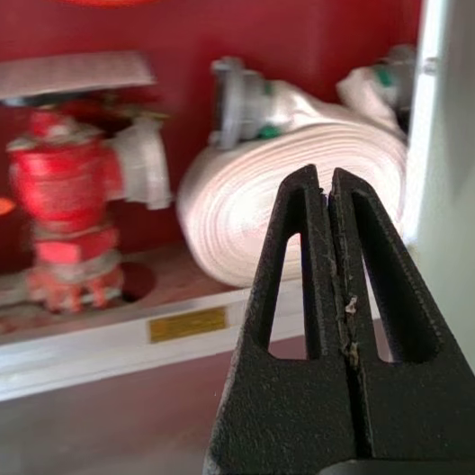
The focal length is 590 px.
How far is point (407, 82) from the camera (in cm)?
71.2
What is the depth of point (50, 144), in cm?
60.4
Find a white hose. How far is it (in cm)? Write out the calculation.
Position in the image: (231, 182)
Opposite edges: (179, 218), (396, 128)
Span in pixels = √((396 − 179)² + (218 − 128)²) = 235 px
Real span ≈ 28.0 cm
Depth = focal length × real span / span in pixels = 590 × 28.0 / 235 = 70.3 cm
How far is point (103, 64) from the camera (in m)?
0.62
